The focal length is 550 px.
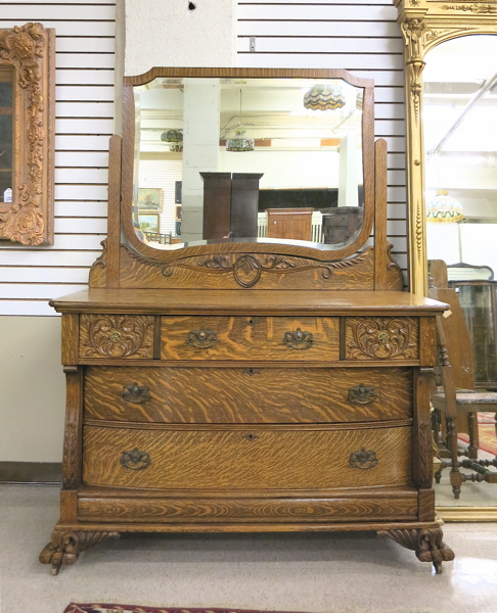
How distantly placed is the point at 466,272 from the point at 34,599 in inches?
96.2

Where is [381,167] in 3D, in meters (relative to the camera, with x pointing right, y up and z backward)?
(0.69, 0.72, -2.86)

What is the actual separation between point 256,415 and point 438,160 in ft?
5.52

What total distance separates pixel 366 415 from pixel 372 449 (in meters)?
0.14

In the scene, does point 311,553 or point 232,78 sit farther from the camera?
point 232,78

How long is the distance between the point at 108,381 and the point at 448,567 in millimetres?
1564

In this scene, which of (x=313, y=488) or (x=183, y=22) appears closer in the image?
(x=313, y=488)

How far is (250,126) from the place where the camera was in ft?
9.14

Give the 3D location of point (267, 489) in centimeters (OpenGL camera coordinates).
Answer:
(7, -73, -219)

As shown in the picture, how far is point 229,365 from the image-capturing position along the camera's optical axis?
7.14 feet

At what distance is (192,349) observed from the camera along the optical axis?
2.18 m

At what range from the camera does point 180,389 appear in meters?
2.20

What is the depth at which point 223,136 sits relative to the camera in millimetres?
2795

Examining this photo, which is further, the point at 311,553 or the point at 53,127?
the point at 53,127

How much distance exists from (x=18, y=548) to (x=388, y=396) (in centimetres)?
169

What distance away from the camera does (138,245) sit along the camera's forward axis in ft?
9.29

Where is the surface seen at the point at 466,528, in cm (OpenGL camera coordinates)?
(102, -104, -259)

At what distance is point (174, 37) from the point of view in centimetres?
289

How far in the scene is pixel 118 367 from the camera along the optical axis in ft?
7.27

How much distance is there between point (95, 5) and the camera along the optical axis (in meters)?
3.00

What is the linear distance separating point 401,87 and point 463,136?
432 millimetres
